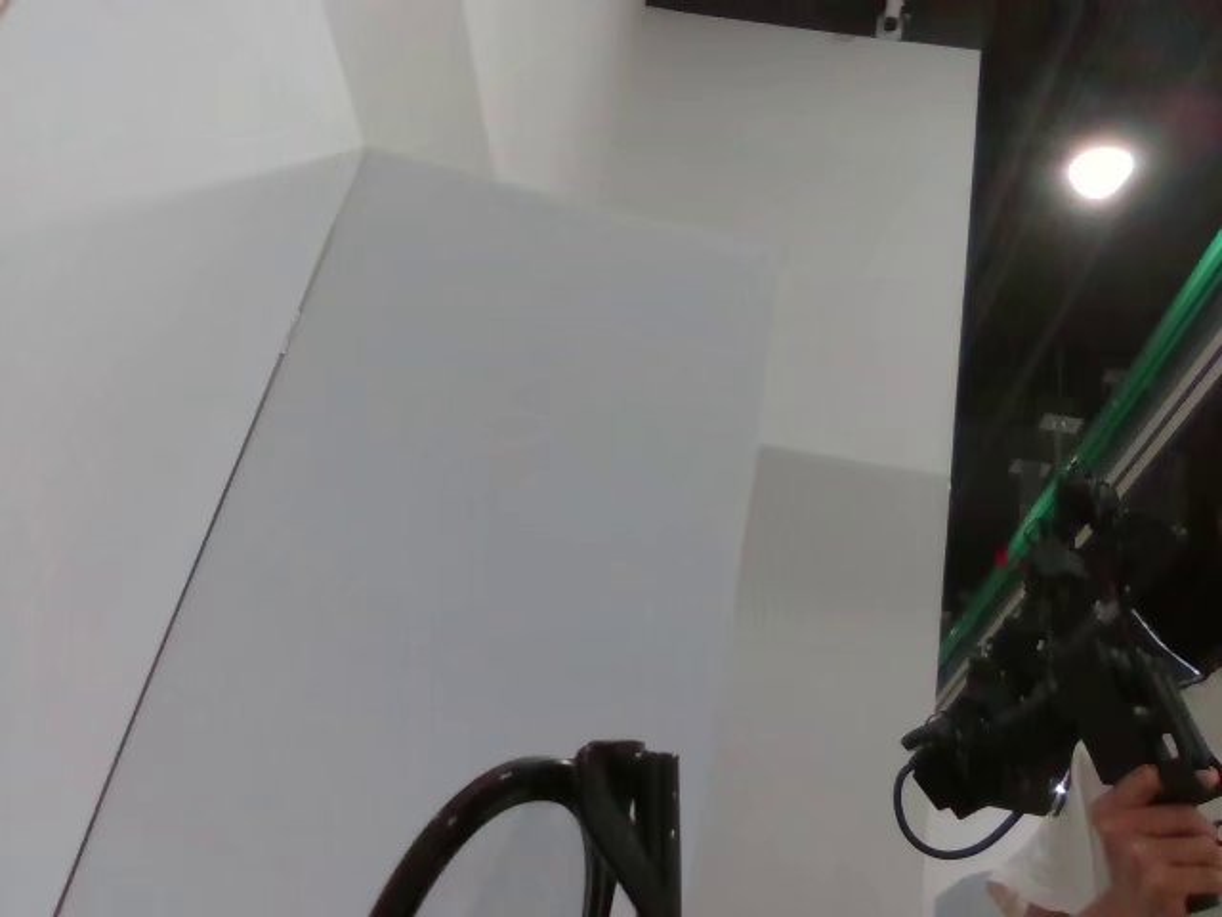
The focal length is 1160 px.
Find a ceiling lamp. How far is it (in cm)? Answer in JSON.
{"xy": [1096, 172], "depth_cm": 356.6}
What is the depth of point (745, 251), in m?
1.031
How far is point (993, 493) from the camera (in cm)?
568.5
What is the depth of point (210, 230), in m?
0.789
